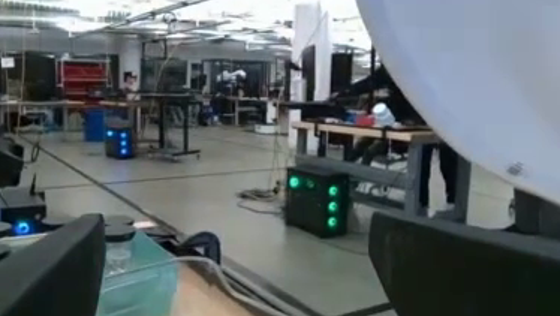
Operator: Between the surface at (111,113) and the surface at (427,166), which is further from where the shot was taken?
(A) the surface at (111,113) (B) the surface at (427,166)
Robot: (A)
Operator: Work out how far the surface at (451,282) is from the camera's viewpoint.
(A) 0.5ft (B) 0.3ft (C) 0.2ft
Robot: (B)
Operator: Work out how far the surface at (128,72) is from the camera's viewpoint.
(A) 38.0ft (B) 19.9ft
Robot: (B)
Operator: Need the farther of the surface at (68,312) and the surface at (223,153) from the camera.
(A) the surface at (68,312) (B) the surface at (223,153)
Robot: (B)
